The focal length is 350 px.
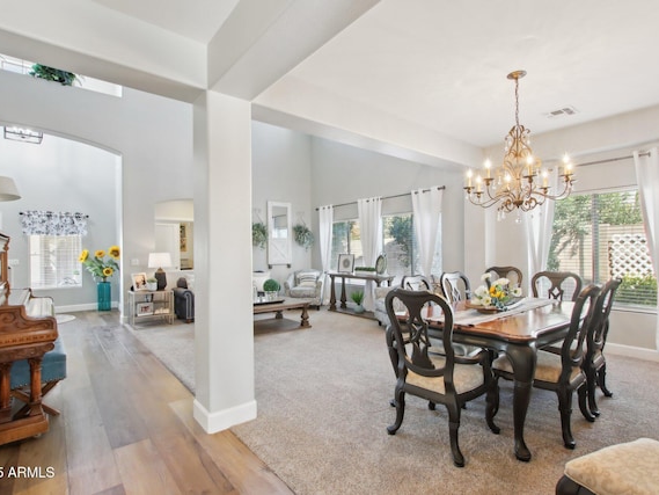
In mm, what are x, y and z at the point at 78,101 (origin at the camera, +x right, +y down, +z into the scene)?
(-4295, -2502, 6230)

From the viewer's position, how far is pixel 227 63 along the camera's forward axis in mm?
2271

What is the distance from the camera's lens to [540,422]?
257 cm

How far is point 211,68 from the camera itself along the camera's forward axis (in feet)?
8.17

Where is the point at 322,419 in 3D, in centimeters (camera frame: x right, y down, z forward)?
(-5, 131, 271)

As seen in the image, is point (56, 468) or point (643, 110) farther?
point (643, 110)

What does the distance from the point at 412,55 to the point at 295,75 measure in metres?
1.00

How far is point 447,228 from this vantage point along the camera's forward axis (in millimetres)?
5939

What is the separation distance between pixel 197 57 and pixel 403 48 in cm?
149

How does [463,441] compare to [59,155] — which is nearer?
[463,441]

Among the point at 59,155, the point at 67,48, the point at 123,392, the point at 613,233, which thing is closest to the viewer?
the point at 67,48

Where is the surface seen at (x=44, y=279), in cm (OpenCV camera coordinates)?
(-590, 67, 757)

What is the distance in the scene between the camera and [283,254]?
853 centimetres

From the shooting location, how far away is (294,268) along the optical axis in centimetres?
873

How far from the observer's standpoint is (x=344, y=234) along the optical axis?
320 inches

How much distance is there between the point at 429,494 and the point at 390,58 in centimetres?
293

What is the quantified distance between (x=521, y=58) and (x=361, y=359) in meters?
3.31

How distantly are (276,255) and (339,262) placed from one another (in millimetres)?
1683

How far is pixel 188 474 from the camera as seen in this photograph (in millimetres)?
2066

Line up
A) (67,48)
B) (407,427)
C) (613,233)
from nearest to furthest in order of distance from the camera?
1. (67,48)
2. (407,427)
3. (613,233)

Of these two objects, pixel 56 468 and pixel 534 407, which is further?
pixel 534 407

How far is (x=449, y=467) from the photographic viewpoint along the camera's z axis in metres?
2.05

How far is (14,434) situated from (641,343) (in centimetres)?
593
